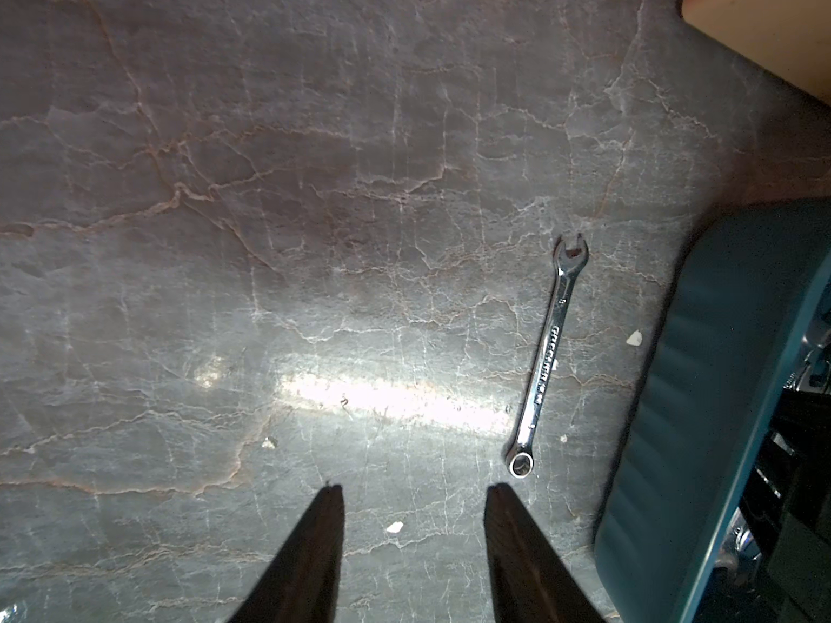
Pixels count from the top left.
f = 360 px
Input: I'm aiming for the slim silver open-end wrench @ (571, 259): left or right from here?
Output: Right.
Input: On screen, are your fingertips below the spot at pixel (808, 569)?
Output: No.
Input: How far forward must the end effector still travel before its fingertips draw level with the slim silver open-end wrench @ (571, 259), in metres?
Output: 0.101 metres.
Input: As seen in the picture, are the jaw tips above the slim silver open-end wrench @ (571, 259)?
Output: No.
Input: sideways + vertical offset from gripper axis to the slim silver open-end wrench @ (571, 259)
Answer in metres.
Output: Right: 0.075 metres, then up: 0.024 metres.
